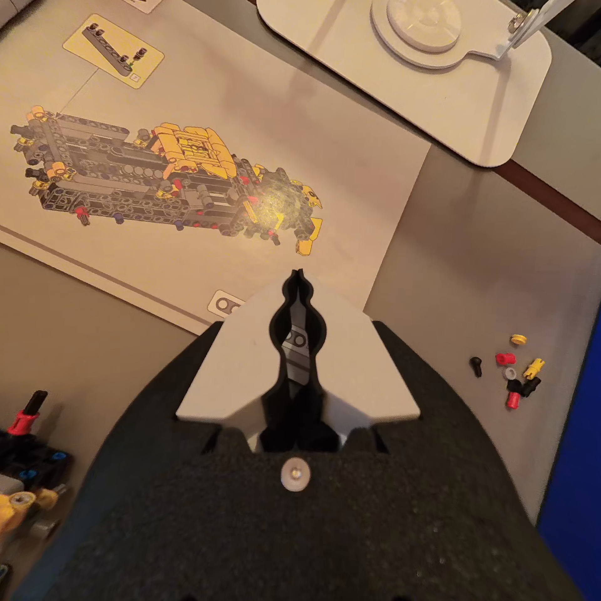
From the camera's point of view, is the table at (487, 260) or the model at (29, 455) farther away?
the table
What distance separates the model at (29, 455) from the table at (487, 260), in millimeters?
about 279 millimeters
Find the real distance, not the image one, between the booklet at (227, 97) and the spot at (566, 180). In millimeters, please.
about 271 millimeters
